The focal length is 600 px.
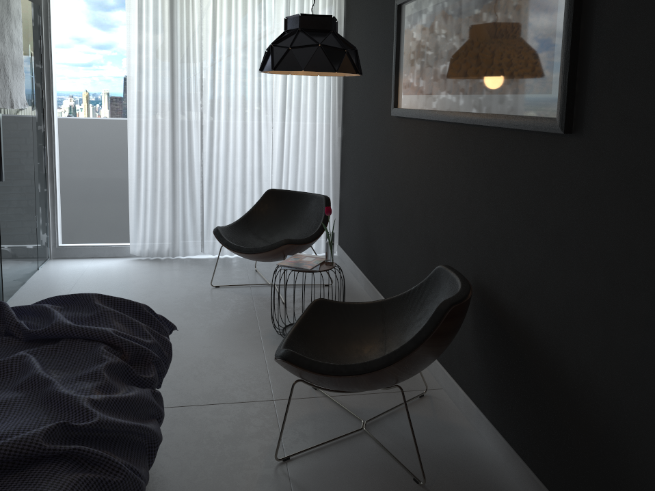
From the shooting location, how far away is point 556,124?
1.95m

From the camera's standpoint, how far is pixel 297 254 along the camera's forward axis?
384cm

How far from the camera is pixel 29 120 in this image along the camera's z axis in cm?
456

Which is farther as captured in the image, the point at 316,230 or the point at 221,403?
the point at 316,230

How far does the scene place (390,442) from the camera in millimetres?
2640

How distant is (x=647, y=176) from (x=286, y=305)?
2947 millimetres

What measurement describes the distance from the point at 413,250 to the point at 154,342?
5.64 ft

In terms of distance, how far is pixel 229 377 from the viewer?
125 inches

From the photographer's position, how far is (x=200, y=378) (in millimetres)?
3159

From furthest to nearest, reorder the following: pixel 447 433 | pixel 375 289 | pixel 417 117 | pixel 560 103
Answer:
pixel 375 289
pixel 417 117
pixel 447 433
pixel 560 103

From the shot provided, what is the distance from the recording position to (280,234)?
478cm

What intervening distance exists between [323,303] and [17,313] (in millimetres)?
1316

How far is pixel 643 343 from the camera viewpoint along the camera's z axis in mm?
1669

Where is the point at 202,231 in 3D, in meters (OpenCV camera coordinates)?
(-1.11, -0.13, 5.36)

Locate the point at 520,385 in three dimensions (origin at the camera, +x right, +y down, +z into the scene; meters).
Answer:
(0.73, 0.53, 2.35)

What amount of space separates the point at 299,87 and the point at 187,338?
253 cm

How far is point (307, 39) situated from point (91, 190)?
9.47 ft

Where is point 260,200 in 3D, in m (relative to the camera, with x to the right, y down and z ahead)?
(-0.55, -0.37, 4.89)

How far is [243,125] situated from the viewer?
517cm

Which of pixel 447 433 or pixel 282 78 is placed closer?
pixel 447 433

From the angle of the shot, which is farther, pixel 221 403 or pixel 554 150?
pixel 221 403

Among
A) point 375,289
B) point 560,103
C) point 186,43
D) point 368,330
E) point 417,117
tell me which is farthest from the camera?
point 186,43

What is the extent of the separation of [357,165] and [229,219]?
133cm
